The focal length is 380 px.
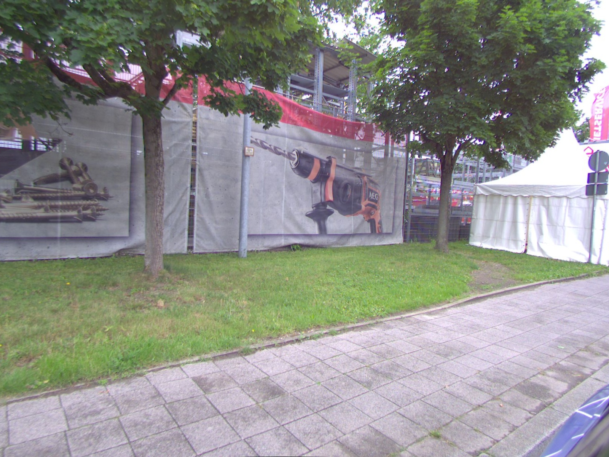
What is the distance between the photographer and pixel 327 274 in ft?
23.9

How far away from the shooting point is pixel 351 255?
971 centimetres

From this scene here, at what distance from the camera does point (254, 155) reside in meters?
9.57

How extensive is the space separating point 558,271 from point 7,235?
447 inches

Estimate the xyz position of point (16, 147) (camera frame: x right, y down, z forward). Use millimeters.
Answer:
(-5125, -1383, 6435)

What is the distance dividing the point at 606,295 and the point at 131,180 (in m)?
9.54

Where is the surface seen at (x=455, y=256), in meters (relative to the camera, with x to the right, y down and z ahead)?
(4.06, 0.73, 10.48)

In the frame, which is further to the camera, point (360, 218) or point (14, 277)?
point (360, 218)

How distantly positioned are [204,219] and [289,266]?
2499 mm

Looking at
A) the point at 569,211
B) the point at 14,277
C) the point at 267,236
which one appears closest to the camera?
the point at 14,277

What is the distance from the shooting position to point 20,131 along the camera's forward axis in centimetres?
645

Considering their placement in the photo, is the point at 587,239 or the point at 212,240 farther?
the point at 587,239

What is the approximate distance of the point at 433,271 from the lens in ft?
27.0

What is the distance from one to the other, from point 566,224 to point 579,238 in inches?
21.5

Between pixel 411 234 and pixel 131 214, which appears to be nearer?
pixel 131 214

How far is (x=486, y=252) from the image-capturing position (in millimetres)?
12473

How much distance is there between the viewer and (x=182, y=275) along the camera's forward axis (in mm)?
6113

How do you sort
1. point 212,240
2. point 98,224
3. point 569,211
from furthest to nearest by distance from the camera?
point 569,211
point 212,240
point 98,224

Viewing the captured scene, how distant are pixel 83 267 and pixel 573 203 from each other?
44.8 feet

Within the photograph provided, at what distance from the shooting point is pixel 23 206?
6.56 metres

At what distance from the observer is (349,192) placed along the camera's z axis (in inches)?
467

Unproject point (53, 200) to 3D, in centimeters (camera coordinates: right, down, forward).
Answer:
(-471, -51, 683)

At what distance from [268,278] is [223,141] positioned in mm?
3913
